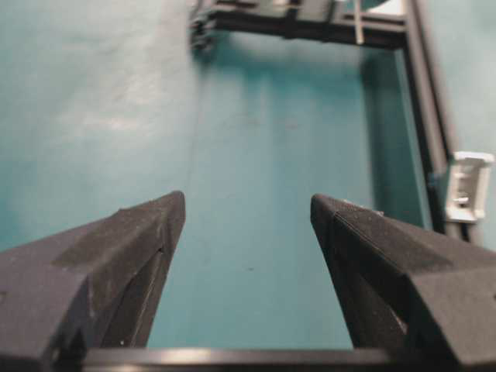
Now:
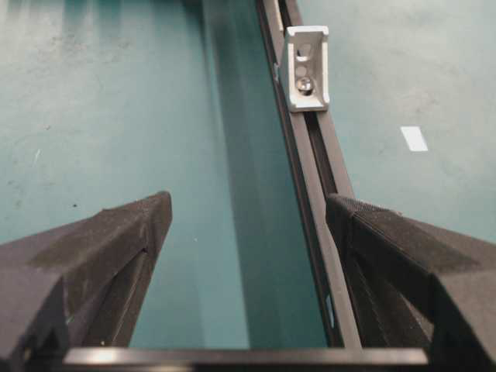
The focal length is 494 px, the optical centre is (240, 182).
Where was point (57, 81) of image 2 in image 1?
[237, 153]
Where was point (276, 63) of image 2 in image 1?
[432, 172]
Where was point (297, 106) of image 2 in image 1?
[451, 217]
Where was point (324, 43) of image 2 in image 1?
[483, 168]
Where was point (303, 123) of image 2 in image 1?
[453, 231]
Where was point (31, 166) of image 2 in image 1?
[217, 226]
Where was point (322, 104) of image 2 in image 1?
[473, 218]
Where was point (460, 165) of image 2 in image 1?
out of view
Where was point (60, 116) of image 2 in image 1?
[240, 185]
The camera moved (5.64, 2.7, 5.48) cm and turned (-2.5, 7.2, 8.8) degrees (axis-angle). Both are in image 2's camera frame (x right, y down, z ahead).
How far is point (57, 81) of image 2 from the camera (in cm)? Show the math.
In image 1: (237, 153)
Lens distortion: small
Without the rotation = (237, 153) rotated by (2.5, -7.2, -8.8) degrees = (169, 137)
Parallax in x = 169 − 57 = 112 px
Pixels from centre = 169 − 240 = -71 px
Depth = (focal length × move right − pixels from centre × move ahead) ÷ parallax = (494 × 5.64 − (-71) × 5.48) ÷ 112 = (2786.16 − (-389.08)) ÷ 112 = 3175.24 ÷ 112 = 28.4 cm
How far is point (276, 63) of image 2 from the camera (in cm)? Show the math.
In image 1: (432, 172)
Lens distortion: small
Without the rotation = (432, 172) rotated by (2.5, -7.2, -8.8) degrees = (359, 128)
Parallax in x = 359 − 276 = 83 px
Pixels from centre = 359 − 240 = 119 px
Depth = (focal length × move right − pixels from centre × move ahead) ÷ parallax = (494 × 5.64 − 119 × 5.48) ÷ 83 = (2786.16 − 652.12) ÷ 83 = 2134.04 ÷ 83 = 25.7 cm
